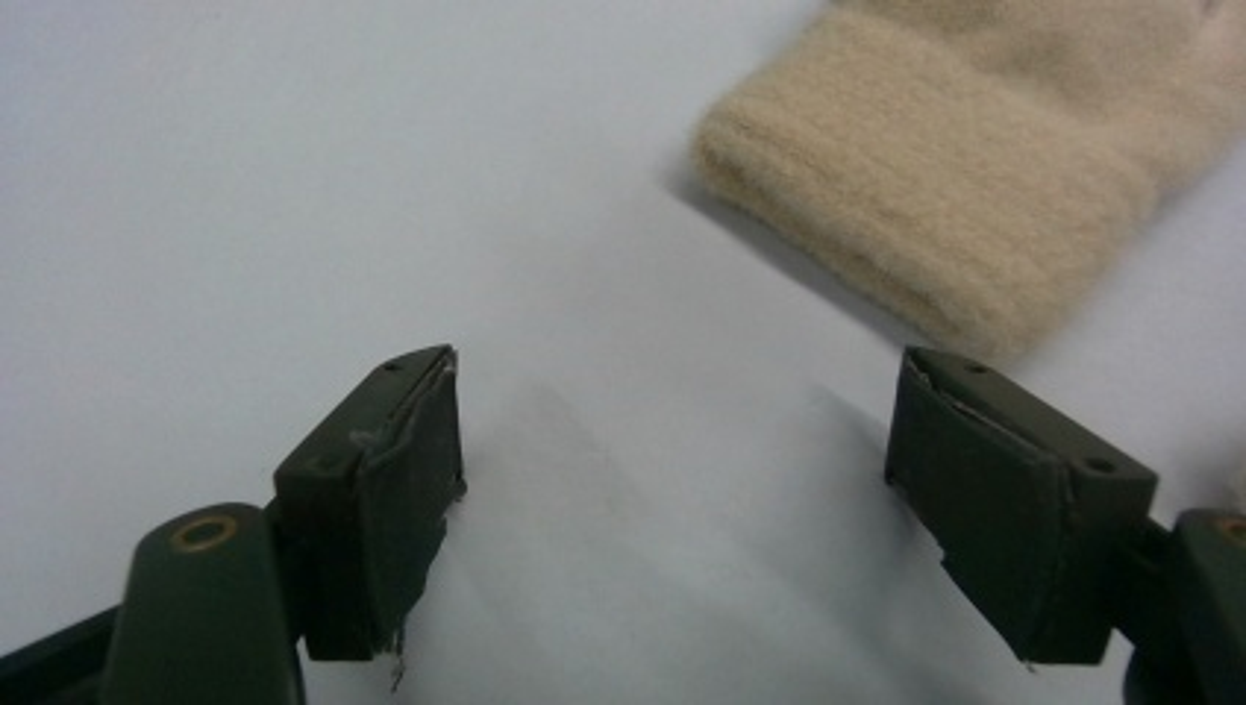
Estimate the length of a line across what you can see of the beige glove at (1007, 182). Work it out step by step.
Physical span ≈ 9.5 cm
Endpoints: (703, 182), (1185, 182)
Span in the image = 1185 − 703 = 482 px
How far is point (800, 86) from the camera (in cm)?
12.5
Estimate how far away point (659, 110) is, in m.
0.15
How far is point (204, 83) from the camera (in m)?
0.16
